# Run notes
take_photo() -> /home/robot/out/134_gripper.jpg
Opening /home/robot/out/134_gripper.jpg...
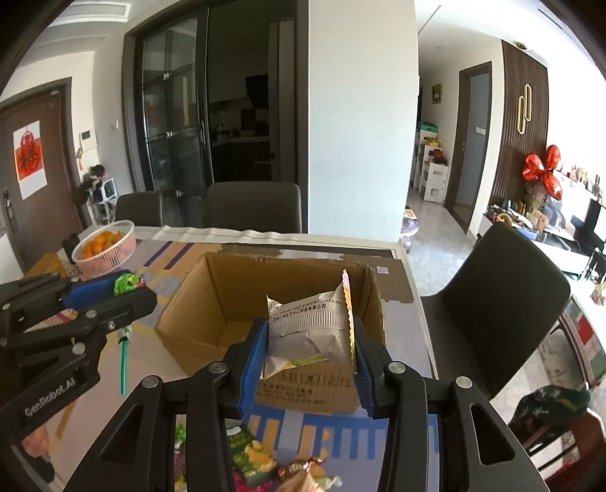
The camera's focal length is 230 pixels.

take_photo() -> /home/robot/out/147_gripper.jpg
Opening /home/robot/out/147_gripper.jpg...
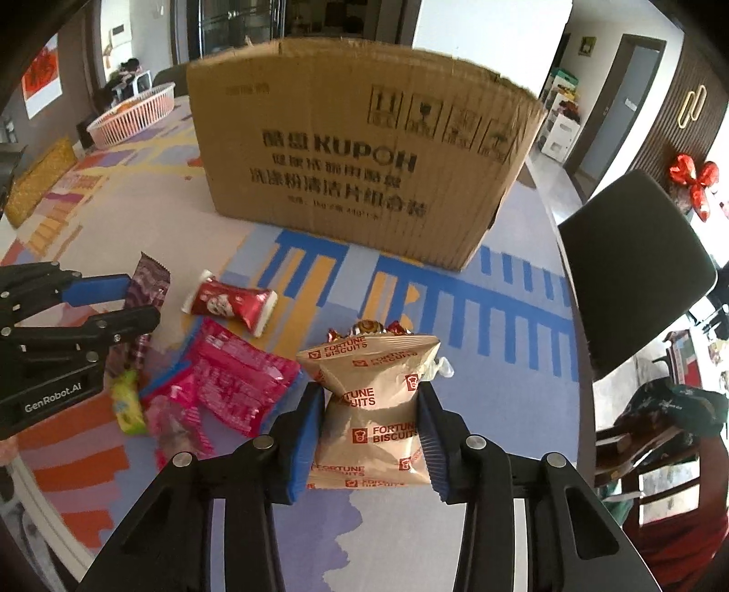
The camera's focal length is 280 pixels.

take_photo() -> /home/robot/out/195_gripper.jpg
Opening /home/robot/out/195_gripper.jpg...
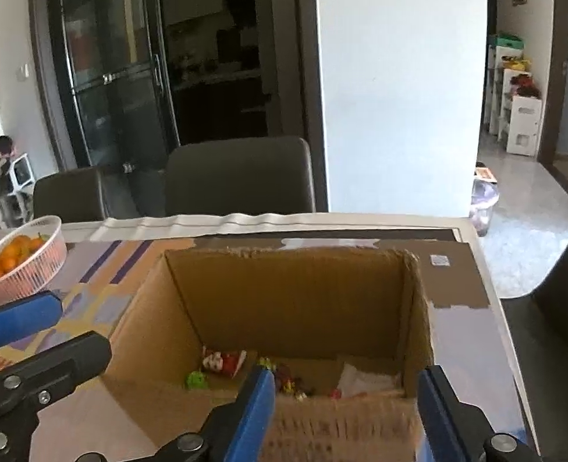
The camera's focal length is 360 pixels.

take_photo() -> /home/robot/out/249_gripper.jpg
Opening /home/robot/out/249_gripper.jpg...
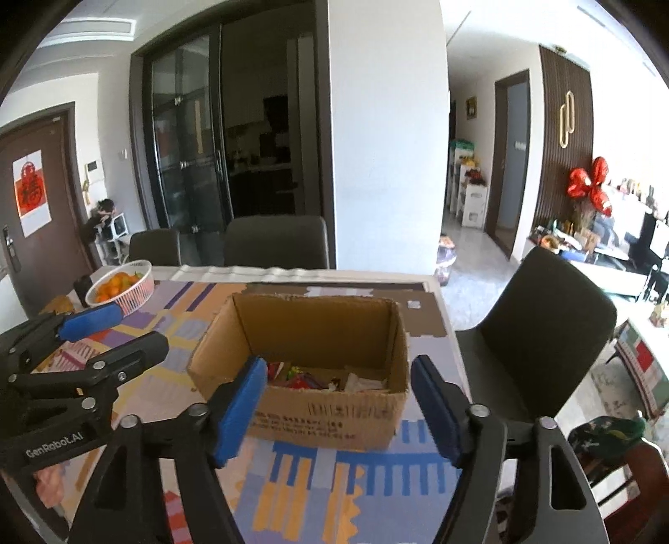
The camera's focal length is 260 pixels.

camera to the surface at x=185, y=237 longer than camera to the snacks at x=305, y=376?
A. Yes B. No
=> A
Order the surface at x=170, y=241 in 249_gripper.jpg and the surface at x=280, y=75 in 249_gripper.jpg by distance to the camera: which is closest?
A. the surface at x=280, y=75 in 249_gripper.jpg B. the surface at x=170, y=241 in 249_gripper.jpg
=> B
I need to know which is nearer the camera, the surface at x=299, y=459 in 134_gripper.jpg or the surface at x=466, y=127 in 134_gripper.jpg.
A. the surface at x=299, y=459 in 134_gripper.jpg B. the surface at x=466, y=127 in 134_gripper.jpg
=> A
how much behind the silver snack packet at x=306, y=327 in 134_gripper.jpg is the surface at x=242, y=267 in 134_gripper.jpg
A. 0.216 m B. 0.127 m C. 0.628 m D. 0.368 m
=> A
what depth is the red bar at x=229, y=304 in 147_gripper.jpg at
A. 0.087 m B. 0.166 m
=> B
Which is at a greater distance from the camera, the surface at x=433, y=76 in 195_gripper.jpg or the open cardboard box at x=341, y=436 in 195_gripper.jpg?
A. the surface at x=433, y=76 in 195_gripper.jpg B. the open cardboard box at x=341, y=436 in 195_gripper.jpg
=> A
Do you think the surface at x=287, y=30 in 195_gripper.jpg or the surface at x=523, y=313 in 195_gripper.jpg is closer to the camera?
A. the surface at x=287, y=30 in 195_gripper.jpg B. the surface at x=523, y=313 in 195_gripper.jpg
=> B
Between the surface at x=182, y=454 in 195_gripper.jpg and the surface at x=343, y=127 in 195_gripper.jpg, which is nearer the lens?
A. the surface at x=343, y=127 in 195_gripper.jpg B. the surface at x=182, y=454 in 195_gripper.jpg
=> B
